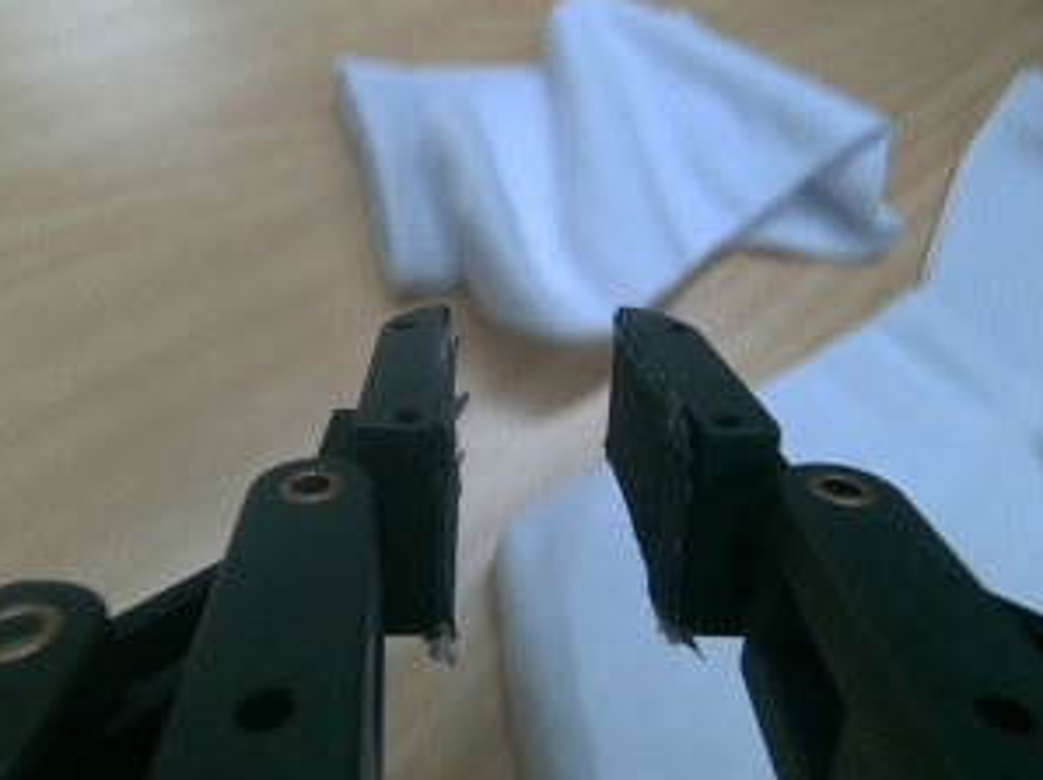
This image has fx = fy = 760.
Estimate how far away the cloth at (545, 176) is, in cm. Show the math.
Actual size ≈ 12.7 cm
Edges: (374, 224), (839, 95)
Size in pixels = √((839 - 374)² + (224 - 95)²) = 483 px
Depth = focal length · actual size / size in pixels = 760 · 12.7 / 483 = 20.0 cm
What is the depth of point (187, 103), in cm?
19.9
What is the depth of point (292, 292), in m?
0.176
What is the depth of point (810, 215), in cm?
20.1
